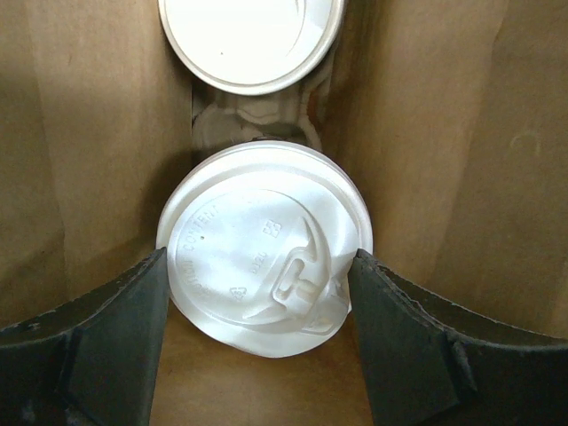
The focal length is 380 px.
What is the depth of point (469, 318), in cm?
8.2
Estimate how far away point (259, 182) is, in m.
0.136
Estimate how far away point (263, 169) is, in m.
0.135
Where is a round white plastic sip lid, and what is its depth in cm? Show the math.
Pixel: (267, 243)
Endpoints: (228, 344), (296, 143)
Apparent size = sqrt((296 - 228)^2 + (344 - 143)^2) = 212 px
Real size: about 8.5 cm
Distance from the camera = focal length * real size / apparent size = 380 * 8.5 / 212 = 15.2 cm
